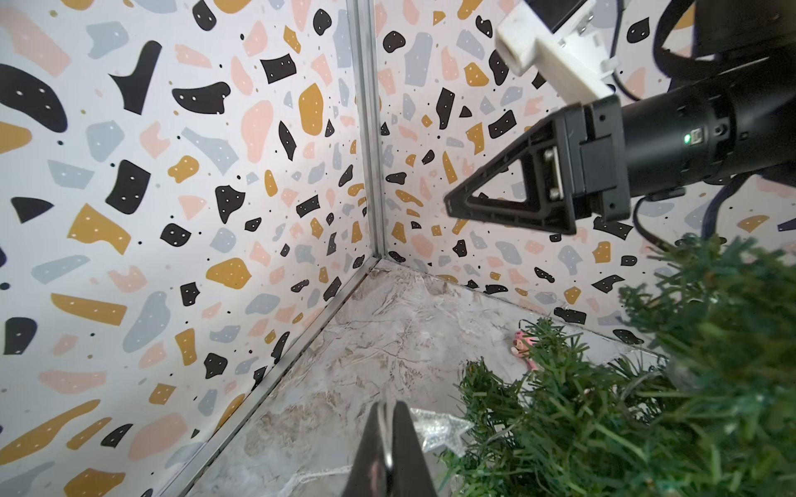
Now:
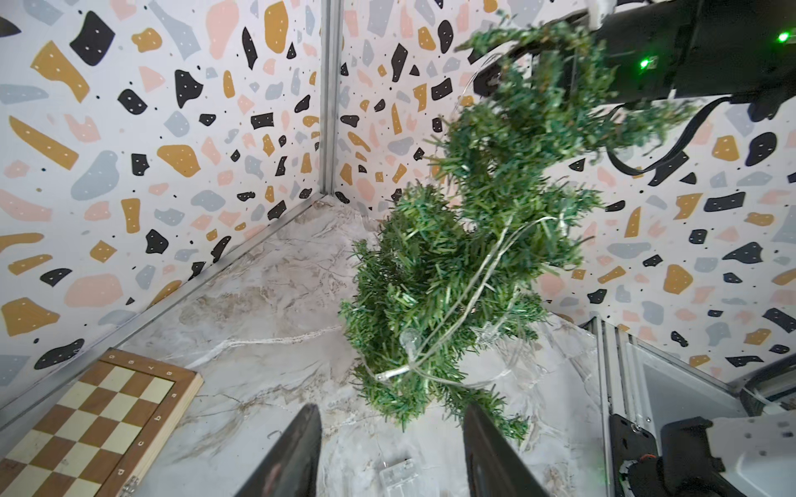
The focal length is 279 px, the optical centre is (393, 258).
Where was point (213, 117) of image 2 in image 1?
[258, 220]
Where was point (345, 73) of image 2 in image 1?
[385, 133]
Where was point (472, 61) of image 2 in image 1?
[538, 85]
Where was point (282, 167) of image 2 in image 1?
[332, 244]
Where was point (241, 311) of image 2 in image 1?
[308, 429]
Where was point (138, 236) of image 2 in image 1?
[196, 365]
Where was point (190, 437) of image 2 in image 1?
out of view
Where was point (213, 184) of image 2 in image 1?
[265, 286]
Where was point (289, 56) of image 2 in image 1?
[327, 134]
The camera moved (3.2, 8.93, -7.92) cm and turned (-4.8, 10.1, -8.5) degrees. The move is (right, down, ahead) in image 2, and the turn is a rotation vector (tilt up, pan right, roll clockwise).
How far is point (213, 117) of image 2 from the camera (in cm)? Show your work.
Match in image 1: (258, 220)
Lens distortion: small, but non-square pixels can throw off triangulation
Depth ≈ 42.6 cm
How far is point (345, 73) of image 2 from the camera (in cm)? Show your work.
Match in image 1: (385, 133)
Lens distortion: small, but non-square pixels can throw off triangulation
Depth ≈ 60.5 cm
